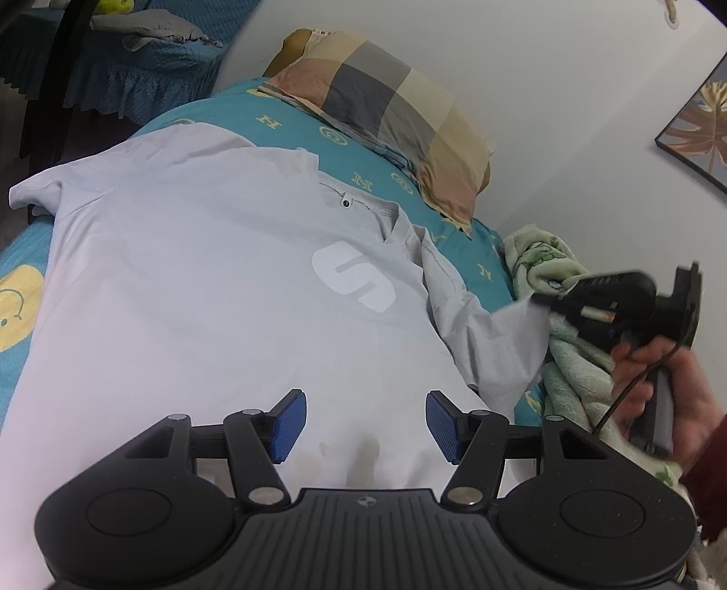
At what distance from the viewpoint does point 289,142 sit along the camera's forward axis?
51.3 centimetres

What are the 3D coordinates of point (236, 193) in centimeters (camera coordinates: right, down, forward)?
(-13.1, -12.5, 30.9)

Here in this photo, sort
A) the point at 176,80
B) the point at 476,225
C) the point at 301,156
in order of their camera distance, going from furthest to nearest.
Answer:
the point at 476,225, the point at 176,80, the point at 301,156

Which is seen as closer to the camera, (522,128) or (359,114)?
(359,114)

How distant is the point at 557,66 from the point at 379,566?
1.478 meters

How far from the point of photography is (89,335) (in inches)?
5.44

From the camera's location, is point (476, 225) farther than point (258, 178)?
Yes

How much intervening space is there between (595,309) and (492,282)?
0.487 metres

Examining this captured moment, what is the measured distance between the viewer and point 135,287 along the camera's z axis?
18.0cm

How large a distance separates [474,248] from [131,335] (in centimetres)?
82.9

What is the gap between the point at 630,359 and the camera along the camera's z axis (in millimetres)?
238

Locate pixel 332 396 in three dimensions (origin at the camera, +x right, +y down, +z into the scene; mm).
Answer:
(-24, 55, 235)

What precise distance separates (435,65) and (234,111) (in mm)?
813

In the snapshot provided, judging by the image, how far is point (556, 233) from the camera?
1.116 m

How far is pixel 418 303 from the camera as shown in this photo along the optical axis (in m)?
0.384

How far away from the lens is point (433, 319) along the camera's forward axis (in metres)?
0.388

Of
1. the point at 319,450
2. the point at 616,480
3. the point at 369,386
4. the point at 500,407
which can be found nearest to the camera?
the point at 616,480

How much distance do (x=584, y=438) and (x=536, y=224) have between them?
4.487 feet

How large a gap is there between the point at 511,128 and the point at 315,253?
1156mm

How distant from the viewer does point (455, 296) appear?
0.402m

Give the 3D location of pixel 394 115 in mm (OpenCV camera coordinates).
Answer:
(74, -552, 806)

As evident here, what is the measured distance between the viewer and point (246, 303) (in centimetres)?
23.9

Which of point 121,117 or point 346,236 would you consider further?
point 121,117
